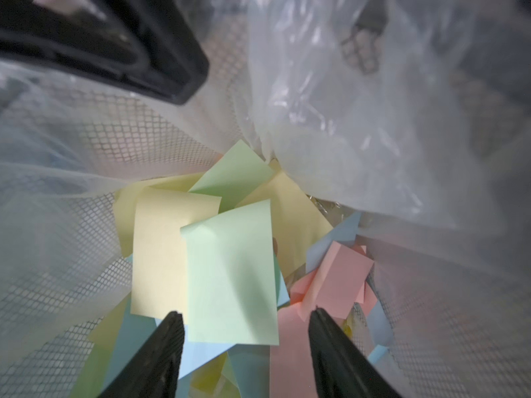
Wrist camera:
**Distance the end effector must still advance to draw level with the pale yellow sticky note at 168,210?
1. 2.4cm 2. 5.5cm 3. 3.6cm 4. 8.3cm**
2.

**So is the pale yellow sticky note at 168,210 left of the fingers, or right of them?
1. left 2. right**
1.

